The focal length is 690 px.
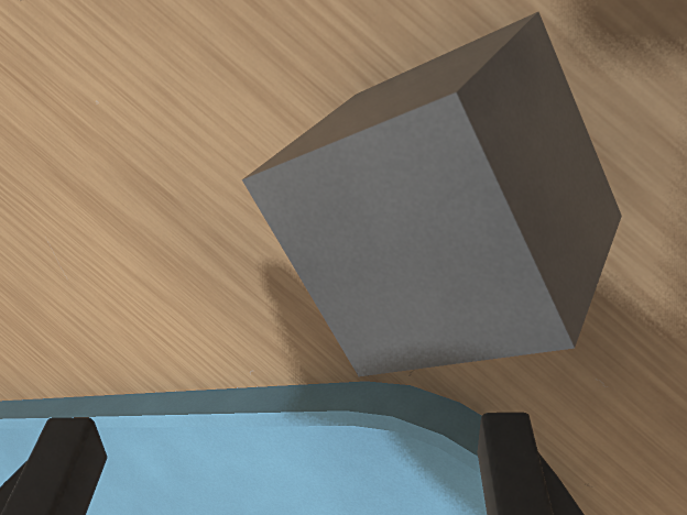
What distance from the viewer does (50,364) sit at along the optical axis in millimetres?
264

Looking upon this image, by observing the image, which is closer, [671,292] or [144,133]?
[671,292]

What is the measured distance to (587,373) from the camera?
0.149 m

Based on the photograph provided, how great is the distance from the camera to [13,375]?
28.4cm

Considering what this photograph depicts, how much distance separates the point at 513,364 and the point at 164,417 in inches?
4.62

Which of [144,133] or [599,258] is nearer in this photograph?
[599,258]

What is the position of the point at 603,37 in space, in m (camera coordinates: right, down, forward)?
(0.043, -0.036, 0.112)

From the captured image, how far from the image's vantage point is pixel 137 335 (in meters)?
0.225

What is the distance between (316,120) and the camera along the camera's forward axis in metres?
0.148

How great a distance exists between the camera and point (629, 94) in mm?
115

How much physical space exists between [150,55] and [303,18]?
43mm

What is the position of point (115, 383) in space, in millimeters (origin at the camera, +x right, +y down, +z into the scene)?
(-81, 45, 248)

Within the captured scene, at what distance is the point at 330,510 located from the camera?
8.67 inches

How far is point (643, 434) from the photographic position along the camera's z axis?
0.150m

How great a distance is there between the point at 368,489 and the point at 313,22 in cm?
13.4

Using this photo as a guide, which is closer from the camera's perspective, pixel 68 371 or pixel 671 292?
pixel 671 292
